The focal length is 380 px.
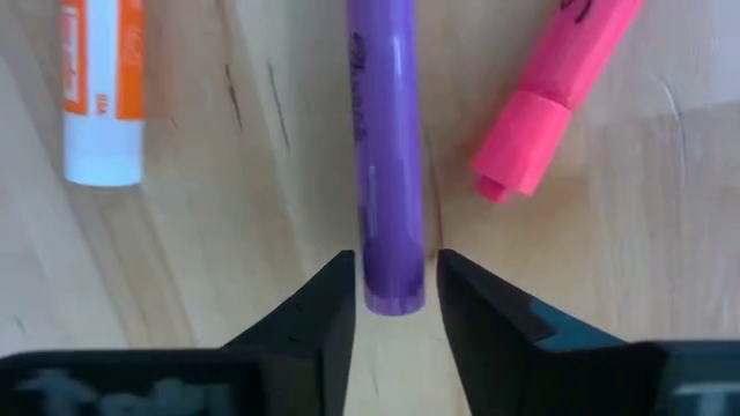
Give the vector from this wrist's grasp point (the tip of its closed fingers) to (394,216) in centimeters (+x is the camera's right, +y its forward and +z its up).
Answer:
(-0.3, -1.3, 1.5)

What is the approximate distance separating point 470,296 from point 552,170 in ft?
0.18

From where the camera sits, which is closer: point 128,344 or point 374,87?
point 374,87

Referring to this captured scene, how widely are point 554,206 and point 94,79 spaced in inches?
5.27

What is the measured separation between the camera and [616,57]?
10.3 centimetres

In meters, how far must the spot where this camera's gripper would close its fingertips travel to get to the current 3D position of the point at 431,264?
0.02

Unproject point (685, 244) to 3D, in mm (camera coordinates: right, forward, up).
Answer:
(99, 116, -12)

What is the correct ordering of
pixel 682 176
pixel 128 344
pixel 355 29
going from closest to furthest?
pixel 355 29 → pixel 682 176 → pixel 128 344

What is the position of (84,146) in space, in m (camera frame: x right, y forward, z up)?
(-0.077, 0.102, 0.016)

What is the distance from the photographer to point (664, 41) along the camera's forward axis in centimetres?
10.1

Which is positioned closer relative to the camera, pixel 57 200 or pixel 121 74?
pixel 121 74

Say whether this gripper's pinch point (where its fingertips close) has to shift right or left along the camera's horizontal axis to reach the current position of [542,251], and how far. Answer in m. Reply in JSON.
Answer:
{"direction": "right", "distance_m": 0.045}

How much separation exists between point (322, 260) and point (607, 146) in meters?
0.09

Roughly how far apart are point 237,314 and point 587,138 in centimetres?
12.6

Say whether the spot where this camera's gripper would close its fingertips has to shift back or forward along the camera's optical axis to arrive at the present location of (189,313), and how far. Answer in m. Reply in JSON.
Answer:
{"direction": "forward", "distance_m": 0.023}

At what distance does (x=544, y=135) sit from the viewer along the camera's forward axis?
3.81 inches

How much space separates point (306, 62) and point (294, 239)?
5.5 centimetres

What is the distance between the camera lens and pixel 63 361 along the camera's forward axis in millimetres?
34

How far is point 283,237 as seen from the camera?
0.403 feet

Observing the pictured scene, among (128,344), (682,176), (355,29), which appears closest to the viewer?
(355,29)

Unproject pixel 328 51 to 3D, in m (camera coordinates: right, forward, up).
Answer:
(-0.011, 0.107, 0.044)

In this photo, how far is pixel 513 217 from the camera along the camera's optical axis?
0.12 metres

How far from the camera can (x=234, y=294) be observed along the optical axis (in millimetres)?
129

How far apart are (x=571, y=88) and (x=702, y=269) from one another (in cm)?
7.8

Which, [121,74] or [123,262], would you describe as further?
[123,262]

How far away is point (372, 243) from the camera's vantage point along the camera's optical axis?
9.9 centimetres

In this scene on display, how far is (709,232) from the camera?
0.12 metres
